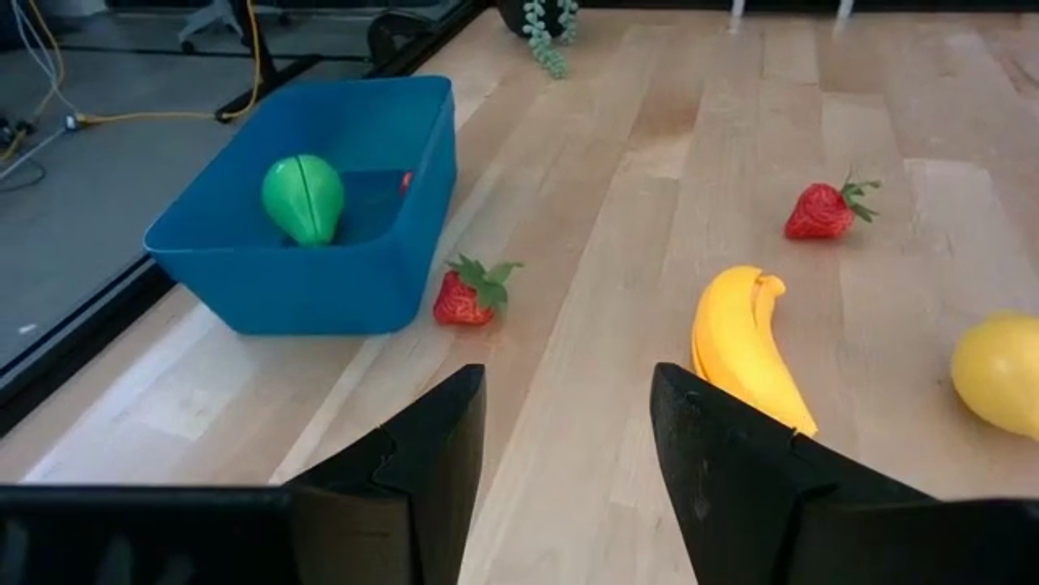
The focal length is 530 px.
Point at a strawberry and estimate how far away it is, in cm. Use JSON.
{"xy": [474, 294], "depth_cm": 26.1}
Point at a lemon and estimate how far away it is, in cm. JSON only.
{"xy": [997, 348], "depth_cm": 20.3}
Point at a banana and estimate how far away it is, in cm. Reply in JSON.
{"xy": [737, 359], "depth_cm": 21.3}
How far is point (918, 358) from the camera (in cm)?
24.0
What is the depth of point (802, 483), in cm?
6.0
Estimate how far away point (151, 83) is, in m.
2.88
